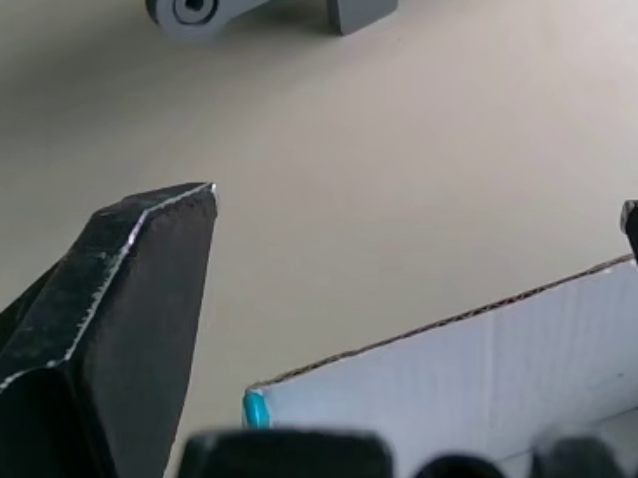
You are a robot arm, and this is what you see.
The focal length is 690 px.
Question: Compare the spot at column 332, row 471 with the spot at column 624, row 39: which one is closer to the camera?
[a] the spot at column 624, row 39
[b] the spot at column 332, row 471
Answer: b

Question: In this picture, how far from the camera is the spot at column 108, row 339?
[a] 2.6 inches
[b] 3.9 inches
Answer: a

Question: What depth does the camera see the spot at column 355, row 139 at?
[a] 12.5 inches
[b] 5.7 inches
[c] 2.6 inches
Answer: a

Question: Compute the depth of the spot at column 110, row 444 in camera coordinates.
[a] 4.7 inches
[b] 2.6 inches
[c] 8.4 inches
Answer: b

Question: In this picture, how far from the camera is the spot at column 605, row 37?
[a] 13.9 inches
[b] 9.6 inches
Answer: a

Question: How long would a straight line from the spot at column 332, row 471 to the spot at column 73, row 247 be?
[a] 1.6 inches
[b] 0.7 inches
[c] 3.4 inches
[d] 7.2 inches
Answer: a

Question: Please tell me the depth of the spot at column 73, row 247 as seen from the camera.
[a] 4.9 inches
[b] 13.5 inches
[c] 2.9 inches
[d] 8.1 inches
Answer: c

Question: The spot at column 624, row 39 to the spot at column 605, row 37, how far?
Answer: 0.4 inches.

